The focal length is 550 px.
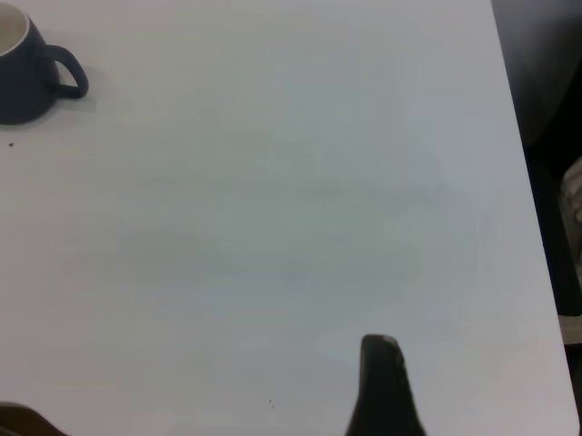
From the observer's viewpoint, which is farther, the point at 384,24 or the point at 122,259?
the point at 384,24

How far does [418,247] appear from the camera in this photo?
52.2cm

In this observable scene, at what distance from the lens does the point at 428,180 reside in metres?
0.56

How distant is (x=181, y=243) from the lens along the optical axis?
1.661ft

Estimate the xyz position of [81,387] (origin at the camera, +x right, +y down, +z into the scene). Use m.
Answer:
(-0.161, 0.130, 0.440)

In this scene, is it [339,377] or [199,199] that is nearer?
[339,377]

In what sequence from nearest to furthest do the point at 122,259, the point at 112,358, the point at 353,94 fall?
the point at 112,358
the point at 122,259
the point at 353,94

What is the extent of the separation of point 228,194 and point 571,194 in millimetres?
532

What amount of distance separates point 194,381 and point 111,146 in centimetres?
25.0

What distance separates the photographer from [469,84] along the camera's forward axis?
628 mm

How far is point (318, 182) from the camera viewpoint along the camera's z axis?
0.55 metres

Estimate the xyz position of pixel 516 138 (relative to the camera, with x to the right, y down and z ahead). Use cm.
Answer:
(24.6, -9.0, 59.4)

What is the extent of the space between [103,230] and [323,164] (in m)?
0.22

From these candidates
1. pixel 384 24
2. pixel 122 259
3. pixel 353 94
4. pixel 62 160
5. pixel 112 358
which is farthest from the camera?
pixel 384 24

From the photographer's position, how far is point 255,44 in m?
0.63

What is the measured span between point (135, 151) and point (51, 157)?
7.9 centimetres

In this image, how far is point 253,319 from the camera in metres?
0.48

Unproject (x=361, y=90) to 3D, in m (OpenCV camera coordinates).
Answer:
(0.083, -0.146, 0.611)

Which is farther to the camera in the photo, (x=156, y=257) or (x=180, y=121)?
(x=180, y=121)

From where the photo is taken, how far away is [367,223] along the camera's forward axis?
53.1cm

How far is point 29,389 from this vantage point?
0.44 metres

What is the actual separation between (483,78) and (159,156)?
372mm

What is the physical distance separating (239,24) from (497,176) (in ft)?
1.10
